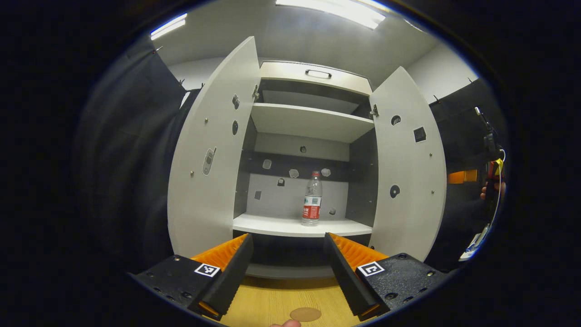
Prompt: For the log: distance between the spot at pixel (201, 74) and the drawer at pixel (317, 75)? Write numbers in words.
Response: one hundred forty-six centimetres

